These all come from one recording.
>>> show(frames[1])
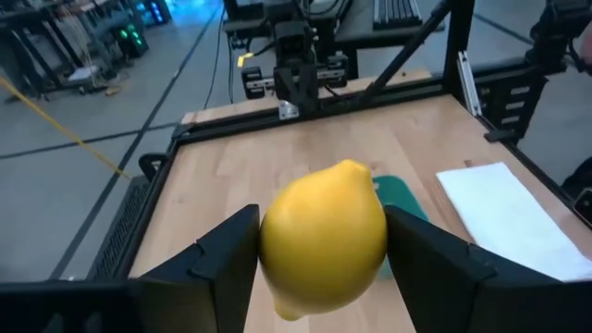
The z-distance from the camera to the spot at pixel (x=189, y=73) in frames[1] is 12.2 feet.
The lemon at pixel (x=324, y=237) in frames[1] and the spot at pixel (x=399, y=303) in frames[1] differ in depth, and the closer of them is the lemon at pixel (x=324, y=237) in frames[1].
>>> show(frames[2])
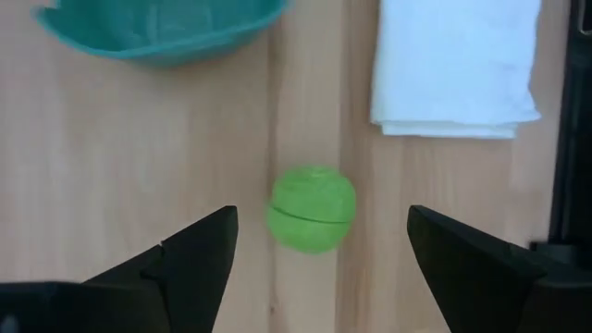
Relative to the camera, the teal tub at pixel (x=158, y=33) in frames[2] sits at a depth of 0.5 feet.
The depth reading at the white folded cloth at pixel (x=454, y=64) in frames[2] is 0.6 feet.
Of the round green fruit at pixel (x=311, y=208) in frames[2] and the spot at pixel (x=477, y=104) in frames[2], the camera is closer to the round green fruit at pixel (x=311, y=208) in frames[2].
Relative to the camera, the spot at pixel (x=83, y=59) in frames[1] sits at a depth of 13.9 feet.
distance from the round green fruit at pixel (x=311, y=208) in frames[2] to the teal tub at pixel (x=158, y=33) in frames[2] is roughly 0.4 feet
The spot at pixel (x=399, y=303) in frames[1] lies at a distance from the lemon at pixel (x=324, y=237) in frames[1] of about 1.2 feet.
